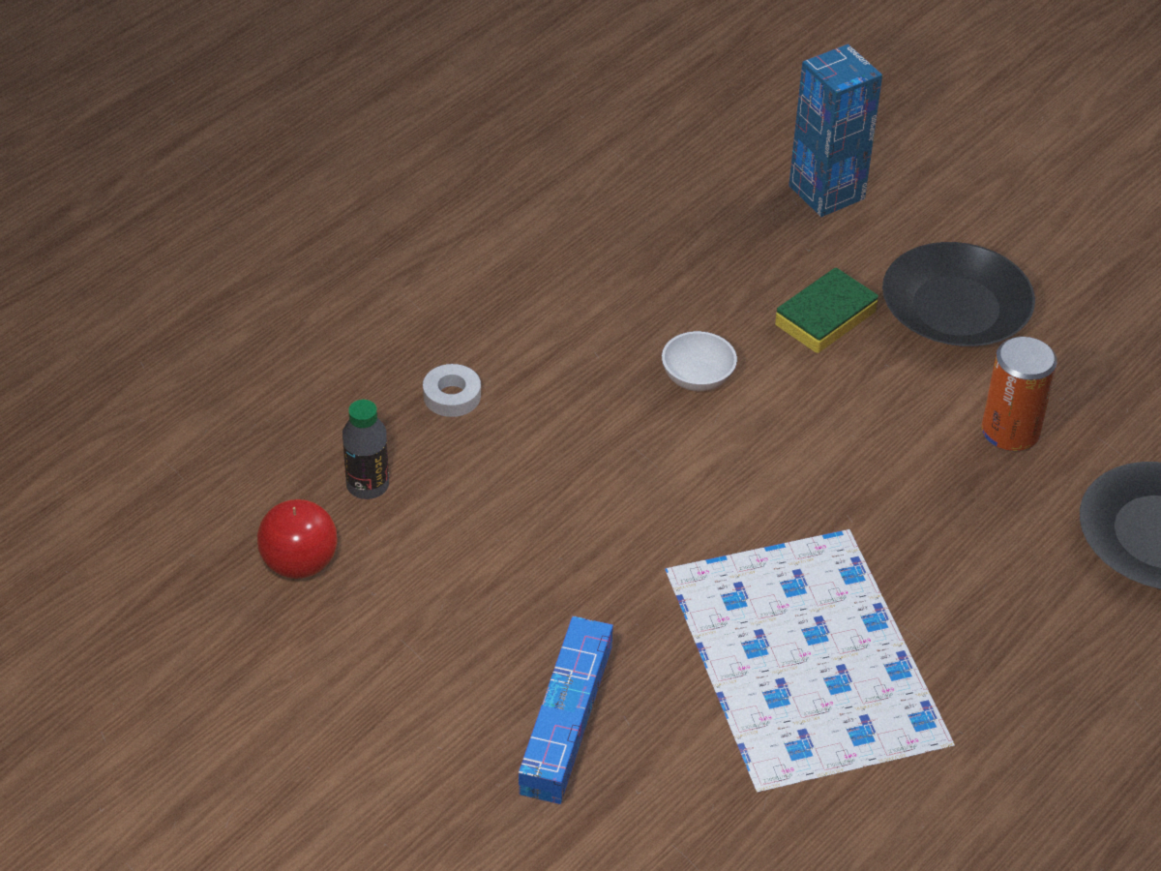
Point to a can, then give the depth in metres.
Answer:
(1019,393), 2.570 metres

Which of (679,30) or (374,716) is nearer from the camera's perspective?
(374,716)

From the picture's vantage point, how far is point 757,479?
260.4 cm

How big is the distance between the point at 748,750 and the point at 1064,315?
2.472ft

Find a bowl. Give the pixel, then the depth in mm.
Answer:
(699, 360), 2724 mm

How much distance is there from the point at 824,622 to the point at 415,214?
782 mm

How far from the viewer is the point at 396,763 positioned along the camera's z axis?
2.33 metres

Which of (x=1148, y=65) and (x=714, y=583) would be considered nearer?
(x=714, y=583)

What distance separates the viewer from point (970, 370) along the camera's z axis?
2.73m

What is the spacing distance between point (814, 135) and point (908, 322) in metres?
0.27

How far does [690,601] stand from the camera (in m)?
2.48

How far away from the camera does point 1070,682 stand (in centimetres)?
241.9

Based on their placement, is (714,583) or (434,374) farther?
(434,374)

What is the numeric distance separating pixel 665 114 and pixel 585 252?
0.28 meters

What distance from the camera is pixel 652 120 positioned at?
9.936ft

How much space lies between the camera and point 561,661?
2376 mm

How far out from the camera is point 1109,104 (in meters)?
3.07

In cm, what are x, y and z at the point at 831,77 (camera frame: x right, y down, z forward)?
(29.6, -42.2, 278.3)

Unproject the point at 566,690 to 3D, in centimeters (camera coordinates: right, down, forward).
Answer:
(-1.4, 25.4, 235.1)
